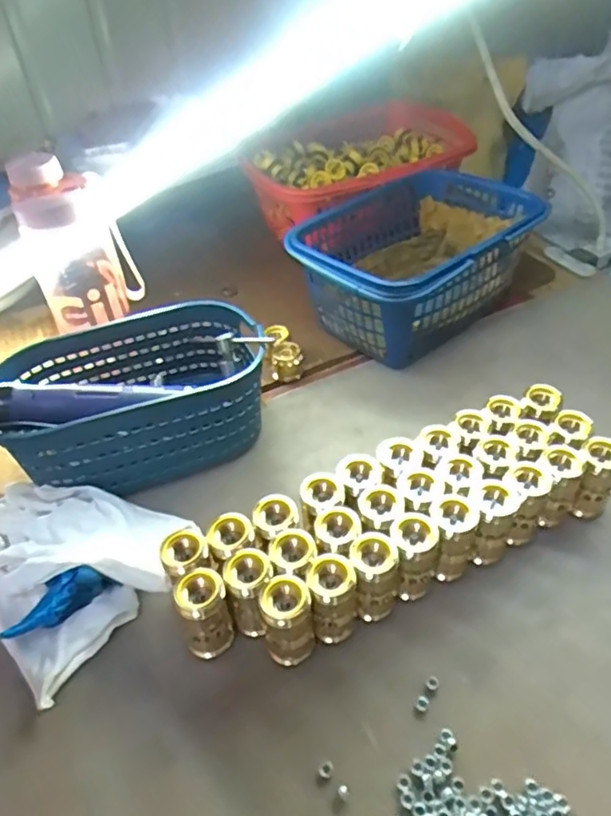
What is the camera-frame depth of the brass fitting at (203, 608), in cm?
39.0
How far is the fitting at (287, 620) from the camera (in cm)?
38.3
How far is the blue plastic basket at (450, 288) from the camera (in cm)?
64.0
